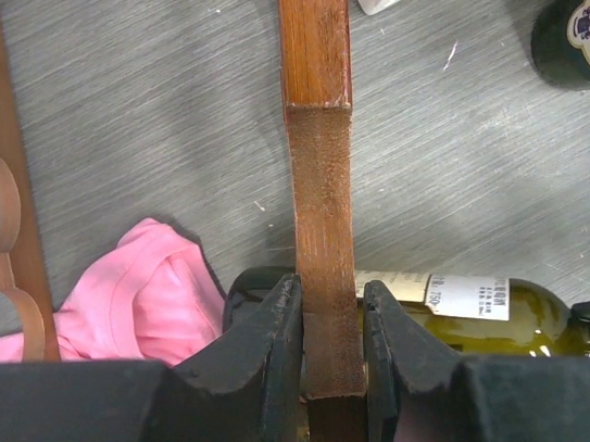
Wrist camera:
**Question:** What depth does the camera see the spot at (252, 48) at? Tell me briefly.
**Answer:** The depth is 13.8 in.

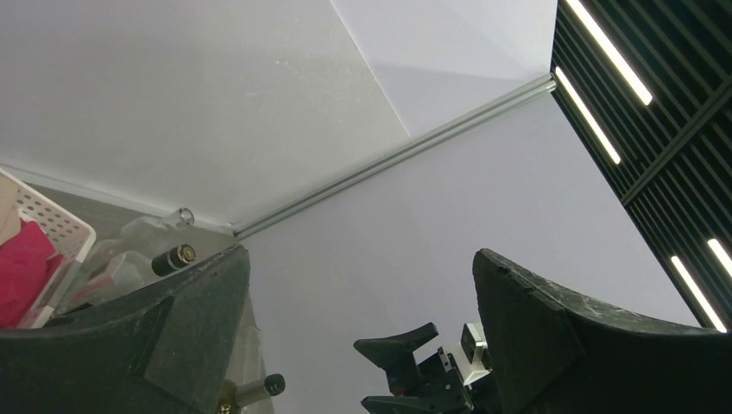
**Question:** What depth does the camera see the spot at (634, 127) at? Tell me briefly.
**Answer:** The depth is 110.3 in.

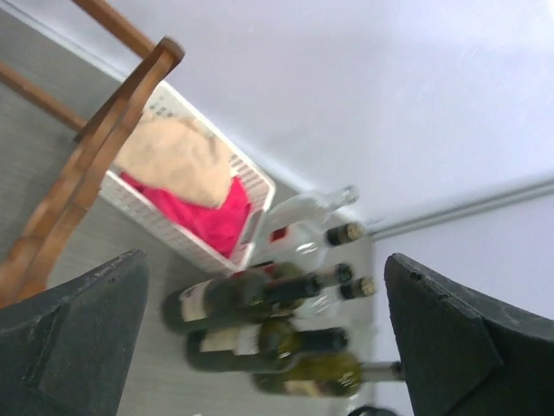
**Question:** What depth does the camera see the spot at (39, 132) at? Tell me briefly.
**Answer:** The depth is 22.6 in.

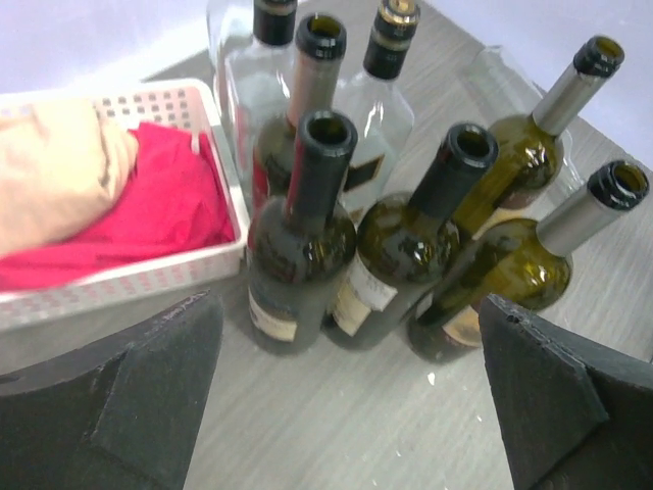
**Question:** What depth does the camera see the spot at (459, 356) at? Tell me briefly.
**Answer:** The depth is 17.2 in.

